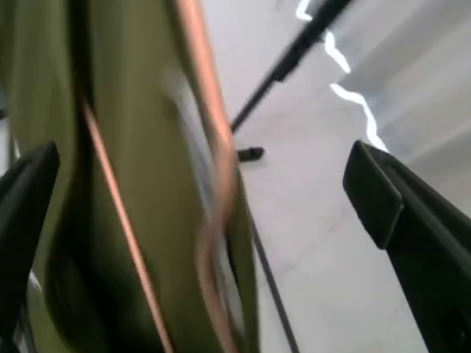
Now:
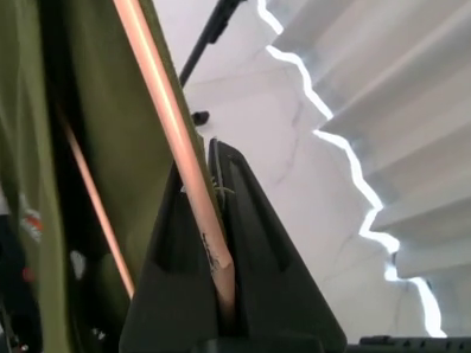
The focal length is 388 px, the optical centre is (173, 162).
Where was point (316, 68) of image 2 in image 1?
[383, 112]
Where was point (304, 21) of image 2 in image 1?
[374, 62]
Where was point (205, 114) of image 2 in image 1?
[260, 150]
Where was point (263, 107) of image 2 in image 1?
[323, 148]
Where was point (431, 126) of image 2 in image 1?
out of view
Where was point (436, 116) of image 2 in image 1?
out of view
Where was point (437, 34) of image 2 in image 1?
out of view
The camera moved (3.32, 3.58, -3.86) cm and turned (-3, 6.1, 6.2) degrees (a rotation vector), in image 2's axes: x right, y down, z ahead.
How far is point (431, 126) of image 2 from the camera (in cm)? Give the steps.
In image 1: out of view, so can't triangulate
Depth ≈ 117.3 cm
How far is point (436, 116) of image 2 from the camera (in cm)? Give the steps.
In image 1: out of view, so can't triangulate
Depth ≈ 115.8 cm
